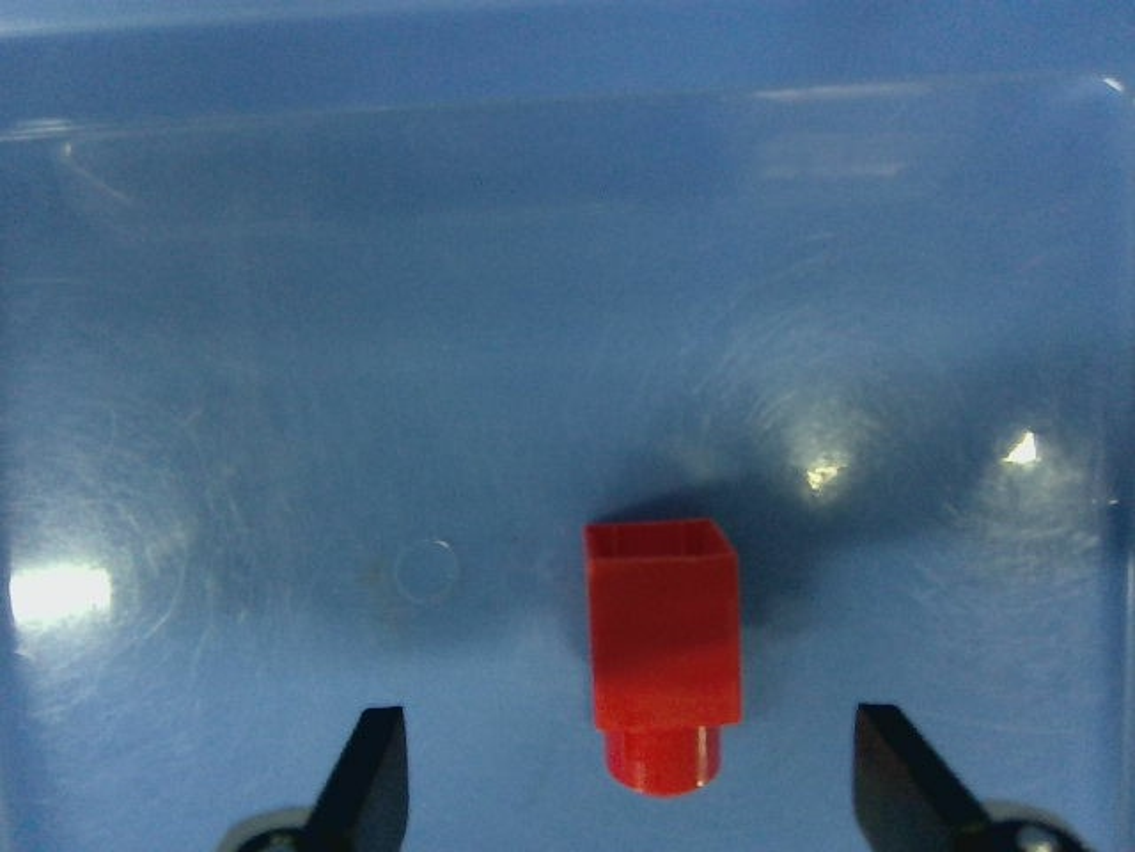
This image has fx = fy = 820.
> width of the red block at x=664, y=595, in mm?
30
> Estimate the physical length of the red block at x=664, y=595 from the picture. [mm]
59
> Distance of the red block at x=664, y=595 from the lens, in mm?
171
